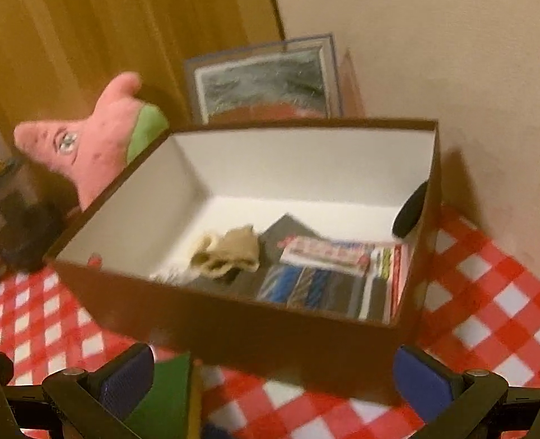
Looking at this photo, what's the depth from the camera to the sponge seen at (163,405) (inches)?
12 inches
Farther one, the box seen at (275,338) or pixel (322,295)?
pixel (322,295)
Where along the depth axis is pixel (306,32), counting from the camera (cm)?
61 centimeters
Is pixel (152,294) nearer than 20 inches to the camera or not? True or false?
true
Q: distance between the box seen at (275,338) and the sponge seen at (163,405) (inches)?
4 inches
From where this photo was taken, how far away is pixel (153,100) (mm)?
655 millimeters
